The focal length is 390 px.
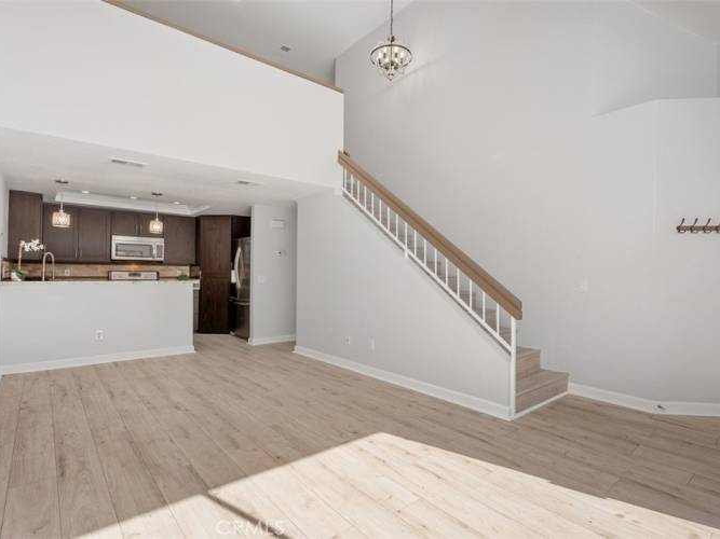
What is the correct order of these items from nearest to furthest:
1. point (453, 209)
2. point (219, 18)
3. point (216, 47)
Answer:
point (216, 47), point (453, 209), point (219, 18)

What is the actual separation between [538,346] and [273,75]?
14.6 feet

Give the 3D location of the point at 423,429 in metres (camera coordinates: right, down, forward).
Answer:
(0.52, 1.30, 3.14)

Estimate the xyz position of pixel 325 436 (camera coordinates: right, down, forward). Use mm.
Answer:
(-259, 1281, 3012)

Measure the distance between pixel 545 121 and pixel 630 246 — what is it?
1704mm

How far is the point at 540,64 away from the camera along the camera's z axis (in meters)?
4.47

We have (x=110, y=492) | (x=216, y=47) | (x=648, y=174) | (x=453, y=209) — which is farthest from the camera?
(x=453, y=209)

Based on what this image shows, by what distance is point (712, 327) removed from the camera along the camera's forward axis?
350 centimetres

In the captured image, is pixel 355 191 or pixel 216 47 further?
pixel 355 191

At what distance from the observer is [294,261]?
738 centimetres

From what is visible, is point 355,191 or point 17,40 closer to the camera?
point 17,40

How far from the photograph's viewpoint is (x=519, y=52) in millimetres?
4672

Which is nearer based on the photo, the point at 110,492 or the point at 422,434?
the point at 110,492

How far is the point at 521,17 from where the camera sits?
4.64m

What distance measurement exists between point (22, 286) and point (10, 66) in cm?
271

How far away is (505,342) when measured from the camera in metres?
3.56

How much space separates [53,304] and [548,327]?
6005 mm

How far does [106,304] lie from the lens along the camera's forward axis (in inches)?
215

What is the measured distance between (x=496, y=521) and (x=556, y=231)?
321 centimetres

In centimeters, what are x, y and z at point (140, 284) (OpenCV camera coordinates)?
(-313, 21, 575)

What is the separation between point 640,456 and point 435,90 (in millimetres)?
5077

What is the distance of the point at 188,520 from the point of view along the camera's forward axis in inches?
78.2

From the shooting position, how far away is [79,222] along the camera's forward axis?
7.44m
